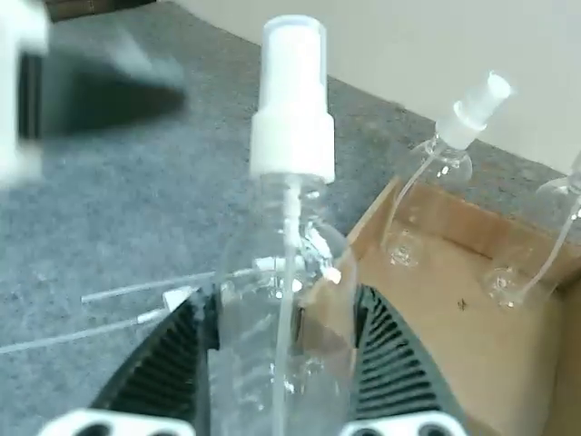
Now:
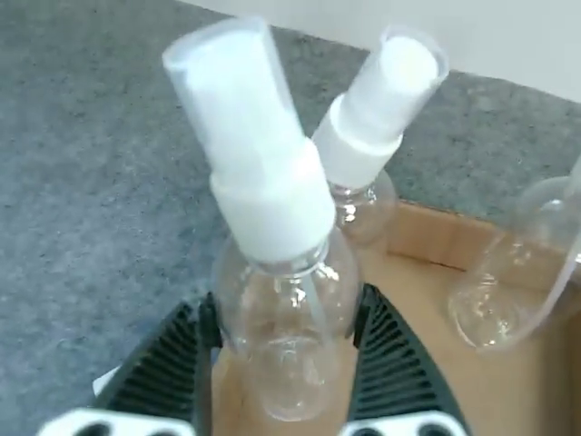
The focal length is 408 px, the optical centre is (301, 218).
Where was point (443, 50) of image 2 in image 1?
[502, 135]
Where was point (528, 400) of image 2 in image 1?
[530, 340]
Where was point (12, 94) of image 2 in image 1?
[202, 97]
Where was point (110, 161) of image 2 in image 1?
hidden
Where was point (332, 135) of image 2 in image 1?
[452, 116]
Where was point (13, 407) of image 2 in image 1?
[190, 261]
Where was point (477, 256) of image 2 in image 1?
[509, 248]
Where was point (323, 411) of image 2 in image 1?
hidden
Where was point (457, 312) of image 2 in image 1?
[489, 282]
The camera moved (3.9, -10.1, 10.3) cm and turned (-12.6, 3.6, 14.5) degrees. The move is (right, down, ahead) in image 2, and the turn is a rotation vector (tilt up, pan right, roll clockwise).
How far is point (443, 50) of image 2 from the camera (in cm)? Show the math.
Same point in image 1: (502, 135)
Lens distortion: small
With the camera's turn undone = (502, 135) rotated by (12.6, -3.6, -14.5) degrees = (447, -9)
Shift in y = -9 − 50 = -59 px
Pixels from centre = -9 − 218 = -227 px
Depth = (focal length × move down − pixels from centre × move ahead) / shift = (408 × (-10.1) − (-227) × 10.3) / (-59) = (-4120.8 − (-2338.1)) / (-59) = -1782.7 / (-59) = 30.2 cm
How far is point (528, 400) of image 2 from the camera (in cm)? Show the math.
Same point in image 1: (530, 340)
Lens distortion: small
With the camera's turn undone = (530, 340) rotated by (12.6, -3.6, -14.5) degrees = (503, 192)
Shift in y = 192 − 400 = -208 px
Pixels from centre = 192 − 218 = -26 px
Depth = (focal length × move down − pixels from centre × move ahead) / shift = (408 × (-10.1) − (-26) × 10.3) / (-208) = (-4120.8 − (-267.8)) / (-208) = -3853 / (-208) = 18.5 cm
